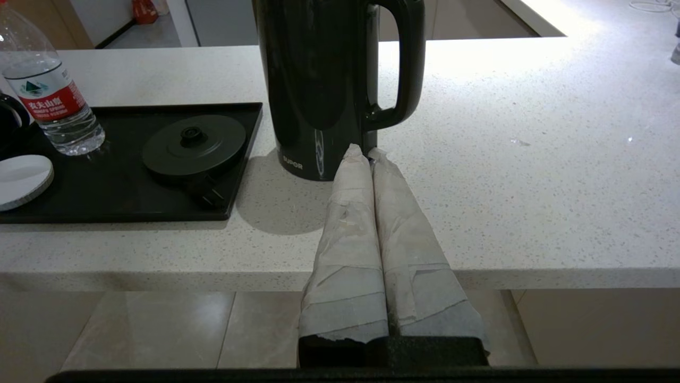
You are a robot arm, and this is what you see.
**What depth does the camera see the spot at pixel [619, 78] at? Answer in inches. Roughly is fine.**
23 inches

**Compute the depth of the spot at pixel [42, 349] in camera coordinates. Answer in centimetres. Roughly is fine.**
106 centimetres

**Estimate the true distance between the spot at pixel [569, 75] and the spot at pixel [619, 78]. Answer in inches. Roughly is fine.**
3 inches

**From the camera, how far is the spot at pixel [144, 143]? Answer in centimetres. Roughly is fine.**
50 centimetres

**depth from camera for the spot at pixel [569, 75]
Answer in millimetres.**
597 millimetres

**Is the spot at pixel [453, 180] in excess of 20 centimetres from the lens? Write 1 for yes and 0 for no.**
1

